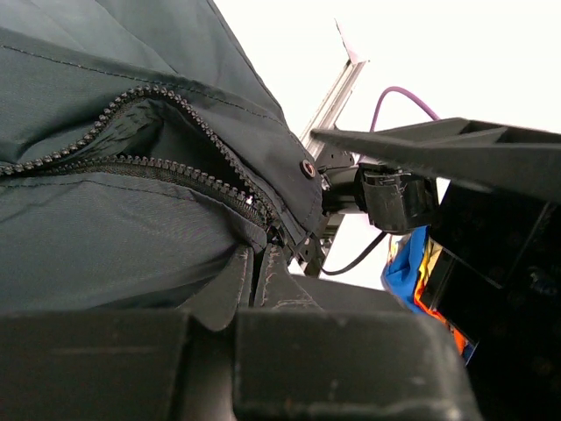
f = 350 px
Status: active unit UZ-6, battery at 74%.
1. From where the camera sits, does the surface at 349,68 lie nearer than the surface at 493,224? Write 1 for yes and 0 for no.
0
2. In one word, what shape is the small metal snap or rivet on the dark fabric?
Round
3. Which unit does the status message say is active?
Unit UZ-6
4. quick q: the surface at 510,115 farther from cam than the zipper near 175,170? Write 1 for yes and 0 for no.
1
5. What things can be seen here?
A dark fabric item with a zipper, black gripper jaws, a black mechanical device, a purple cable, a black cable, a metal rail and some blue, yellow and orange material.
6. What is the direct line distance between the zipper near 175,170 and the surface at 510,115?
26.0 inches.
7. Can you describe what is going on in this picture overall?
Dark gripper jaws are holding a dark fabric item near one end of its partly open zipper. Behind it is a white surface, with black mechanical parts, cables and some brightly coloured material off to the right.
